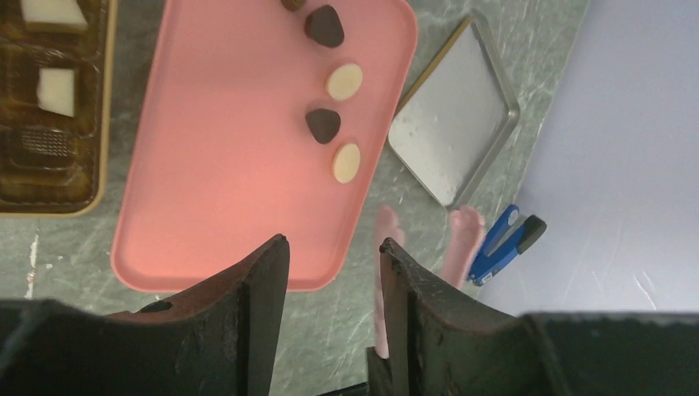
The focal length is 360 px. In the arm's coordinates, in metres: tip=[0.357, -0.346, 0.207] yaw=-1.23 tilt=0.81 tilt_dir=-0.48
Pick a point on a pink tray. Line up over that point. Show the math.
Pink tray: at (234, 185)
Where the gripper would land: (200, 153)
Offset right in the image ≈ 0.024 m
Offset up in the image ≈ -0.032 m
Image right, in the arm's axes = (cos(yaw), sin(yaw)) = (cos(-1.23), sin(-1.23)) = (0.334, -0.942)
Image up, in the arm's axes = (-sin(yaw), cos(yaw)) = (0.942, 0.334)
Move = offset right · image right + offset up · image up = 0.024 · (0.334, -0.942) + (-0.032) · (0.942, 0.334) = (-0.022, -0.033) m
Target = tip + move = (0.357, -0.346) + (-0.022, -0.033) = (0.335, -0.379) m
Length of the move = √((-0.022)² + (-0.033)²) = 0.040 m
Already lined up (within 0.02 m)? 0.040 ≥ 0.02, so no
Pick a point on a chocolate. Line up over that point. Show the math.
Chocolate: at (324, 30)
Where the gripper would land: (200, 153)
Offset right in the image ≈ 0.106 m
Offset up in the image ≈ 0.094 m
Image right, in the arm's axes = (cos(yaw), sin(yaw)) = (cos(-1.23), sin(-1.23)) = (0.334, -0.942)
Image up, in the arm's axes = (-sin(yaw), cos(yaw)) = (0.942, 0.334)
Move = offset right · image right + offset up · image up = 0.106 · (0.334, -0.942) + 0.094 · (0.942, 0.334) = (0.124, -0.068) m
Target = tip + move = (0.357, -0.346) + (0.124, -0.068) = (0.481, -0.414) m
Length of the move = √(0.124² + (-0.068)²) = 0.141 m
Already lined up (within 0.02 m)? 0.141 ≥ 0.02, so no
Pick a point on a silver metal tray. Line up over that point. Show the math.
Silver metal tray: at (457, 117)
Where the gripper would land: (200, 153)
Offset right in the image ≈ 0.307 m
Offset up in the image ≈ 0.007 m
Image right, in the arm's axes = (cos(yaw), sin(yaw)) = (cos(-1.23), sin(-1.23)) = (0.334, -0.942)
Image up, in the arm's axes = (-sin(yaw), cos(yaw)) = (0.942, 0.334)
Move = offset right · image right + offset up · image up = 0.307 · (0.334, -0.942) + 0.007 · (0.942, 0.334) = (0.109, -0.287) m
Target = tip + move = (0.357, -0.346) + (0.109, -0.287) = (0.466, -0.633) m
Length of the move = √(0.109² + (-0.287)²) = 0.307 m
Already lined up (within 0.02 m)? 0.307 ≥ 0.02, so no
